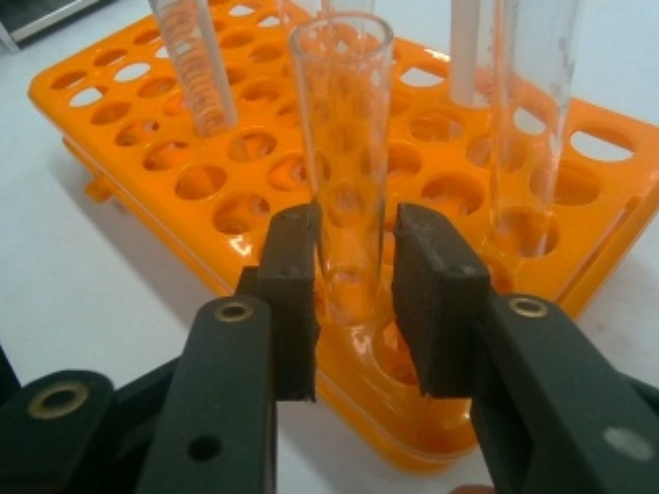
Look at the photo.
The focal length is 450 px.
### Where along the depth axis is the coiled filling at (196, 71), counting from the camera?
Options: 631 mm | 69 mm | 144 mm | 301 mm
144 mm

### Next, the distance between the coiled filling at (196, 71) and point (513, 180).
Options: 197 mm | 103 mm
103 mm

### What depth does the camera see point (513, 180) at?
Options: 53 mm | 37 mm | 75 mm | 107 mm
107 mm

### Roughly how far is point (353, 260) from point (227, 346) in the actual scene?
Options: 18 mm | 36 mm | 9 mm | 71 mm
36 mm

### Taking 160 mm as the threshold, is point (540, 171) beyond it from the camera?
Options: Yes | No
No

